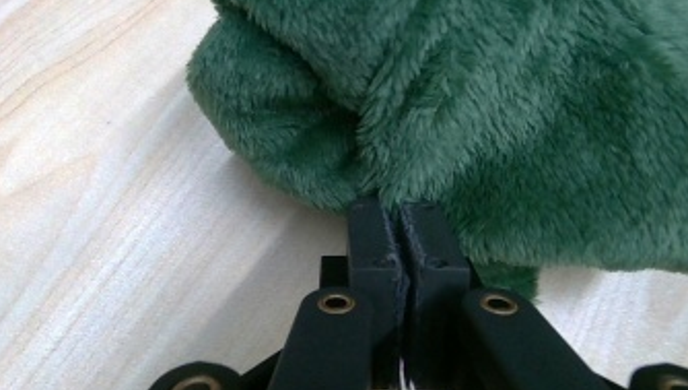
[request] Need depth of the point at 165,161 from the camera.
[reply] About 13.5 cm
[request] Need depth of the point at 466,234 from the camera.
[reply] About 9.6 cm
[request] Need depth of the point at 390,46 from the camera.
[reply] About 10.2 cm
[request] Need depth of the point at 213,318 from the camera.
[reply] About 12.3 cm
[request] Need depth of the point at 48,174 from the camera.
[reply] About 13.2 cm
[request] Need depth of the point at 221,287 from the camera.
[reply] About 12.5 cm
